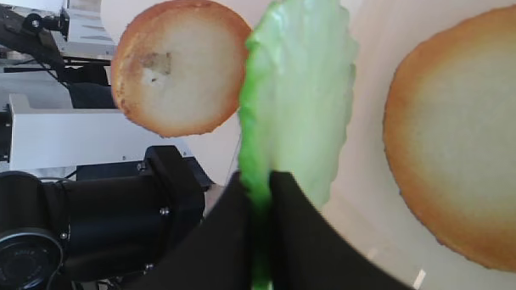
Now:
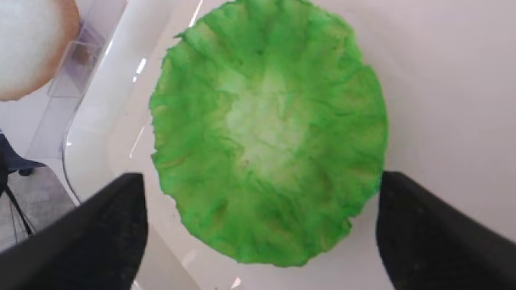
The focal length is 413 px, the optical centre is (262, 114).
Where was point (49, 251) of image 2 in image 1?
on the gripper
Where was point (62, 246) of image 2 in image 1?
on the gripper
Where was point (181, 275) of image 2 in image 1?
out of view
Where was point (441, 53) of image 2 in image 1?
out of view
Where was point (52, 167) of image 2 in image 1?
hidden
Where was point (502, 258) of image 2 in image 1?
on the gripper
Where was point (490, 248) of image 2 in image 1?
on the gripper
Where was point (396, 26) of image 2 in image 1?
out of view
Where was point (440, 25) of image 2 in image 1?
out of view
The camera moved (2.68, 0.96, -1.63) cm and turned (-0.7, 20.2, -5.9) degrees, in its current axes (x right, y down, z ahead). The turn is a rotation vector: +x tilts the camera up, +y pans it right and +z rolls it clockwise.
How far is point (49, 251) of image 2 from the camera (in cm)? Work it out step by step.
In image 1: it moves with the camera, so can't triangulate
Depth ~ 7.7 cm
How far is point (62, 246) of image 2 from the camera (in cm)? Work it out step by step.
In image 1: it moves with the camera, so can't triangulate
Depth ~ 7.9 cm
